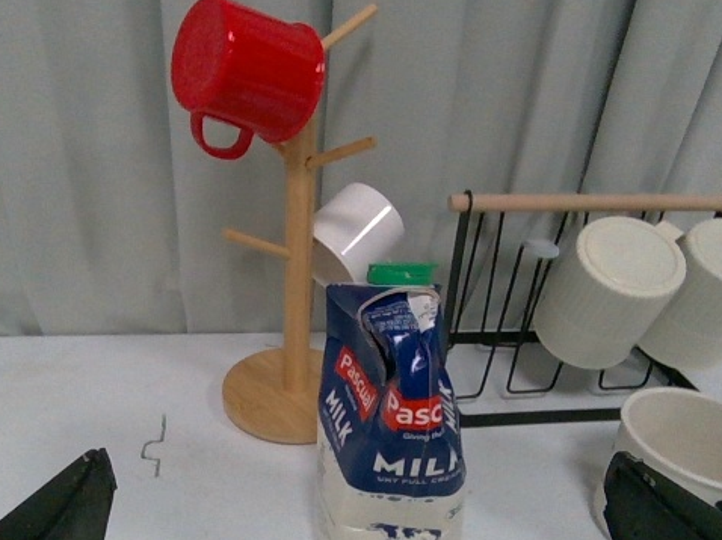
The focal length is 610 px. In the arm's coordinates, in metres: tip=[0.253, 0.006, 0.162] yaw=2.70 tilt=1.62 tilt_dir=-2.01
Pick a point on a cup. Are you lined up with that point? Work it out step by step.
Cup: at (248, 70)
Going straight down, the gripper lands: below the image
Gap right in the image ≈ -0.035 m
Gap up in the image ≈ 0.282 m
Image right, in the arm's axes = (cos(yaw), sin(yaw)) = (cos(2.70), sin(2.70)) = (-0.904, 0.427)
Image up, in the arm's axes = (-sin(yaw), cos(yaw)) = (-0.427, -0.904)
Move = gap right · image right + gap up · image up = -0.035 · (-0.904, 0.427) + 0.282 · (-0.427, -0.904) = (-0.089, -0.270) m
New position = tip + move = (0.253, 0.006) + (-0.089, -0.270) = (0.164, -0.264) m
Length of the move = √((-0.089)² + (-0.270)²) = 0.284 m
Lined up (within 0.02 m)? 0.284 ≥ 0.02, so no
